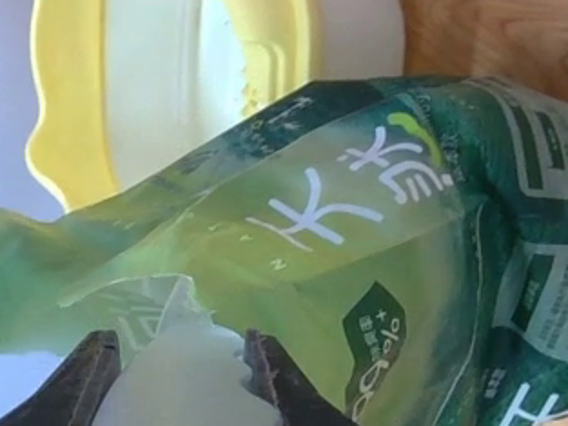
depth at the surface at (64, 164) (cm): 67.9
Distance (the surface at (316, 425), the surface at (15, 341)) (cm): 16.3
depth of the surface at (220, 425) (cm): 9.1
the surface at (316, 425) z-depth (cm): 9.3
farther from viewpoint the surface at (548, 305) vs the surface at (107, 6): surface at (107, 6)
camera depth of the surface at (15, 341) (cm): 23.0
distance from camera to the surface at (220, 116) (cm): 69.0
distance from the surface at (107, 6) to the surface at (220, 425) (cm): 64.4
